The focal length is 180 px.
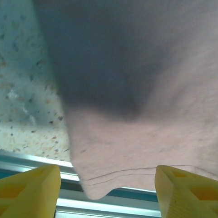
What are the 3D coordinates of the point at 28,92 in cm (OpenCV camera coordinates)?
(-4.6, -1.0, 9.9)

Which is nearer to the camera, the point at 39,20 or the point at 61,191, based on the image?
the point at 39,20

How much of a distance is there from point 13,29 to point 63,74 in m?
0.031

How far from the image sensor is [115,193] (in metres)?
0.161

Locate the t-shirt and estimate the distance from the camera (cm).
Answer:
(154, 113), 11.7 cm

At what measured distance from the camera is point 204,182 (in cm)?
7.1

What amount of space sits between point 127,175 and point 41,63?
0.106m

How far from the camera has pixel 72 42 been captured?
0.089 m

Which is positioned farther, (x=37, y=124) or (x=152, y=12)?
(x=37, y=124)

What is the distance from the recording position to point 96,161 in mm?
131

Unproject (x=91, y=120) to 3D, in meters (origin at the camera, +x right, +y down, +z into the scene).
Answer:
(-0.011, 0.007, 0.113)

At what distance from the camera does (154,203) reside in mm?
173

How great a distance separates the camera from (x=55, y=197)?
0.087 meters

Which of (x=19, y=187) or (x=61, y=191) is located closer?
(x=19, y=187)

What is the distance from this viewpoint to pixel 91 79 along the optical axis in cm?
10.0

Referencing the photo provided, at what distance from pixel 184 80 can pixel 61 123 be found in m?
0.080

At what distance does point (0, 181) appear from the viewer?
2.75 inches

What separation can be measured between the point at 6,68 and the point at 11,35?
0.017 meters
